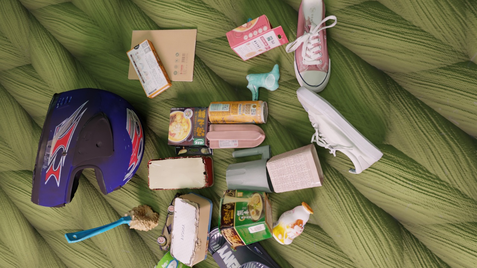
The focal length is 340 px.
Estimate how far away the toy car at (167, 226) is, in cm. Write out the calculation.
Edges: (176, 193), (163, 250)
Physical size ≈ 15.5 cm
Size in pixels = √((176 - 163)² + (250 - 193)²) = 58 px
Depth = focal length · physical size / size in pixels = 340 · 15.5 / 58 = 90.9 cm
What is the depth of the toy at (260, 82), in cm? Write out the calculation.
Edges: (246, 87), (279, 75)
Physical size ≈ 9.0 cm
Size in pixels = √((279 - 246)² + (87 - 75)²) = 35 px
Depth = focal length · physical size / size in pixels = 340 · 9.0 / 35 = 87.4 cm
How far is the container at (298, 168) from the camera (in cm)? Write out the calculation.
Edges: (269, 178), (320, 163)
Physical size ≈ 12.4 cm
Size in pixels = √((320 - 269)² + (178 - 163)²) = 53 px
Depth = focal length · physical size / size in pixels = 340 · 12.4 / 53 = 79.5 cm
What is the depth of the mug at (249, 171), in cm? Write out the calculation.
Edges: (225, 177), (269, 177)
Physical size ≈ 11.0 cm
Size in pixels = 269 - 225 = 44 px
Depth = focal length · physical size / size in pixels = 340 · 11.0 / 44 = 85.0 cm
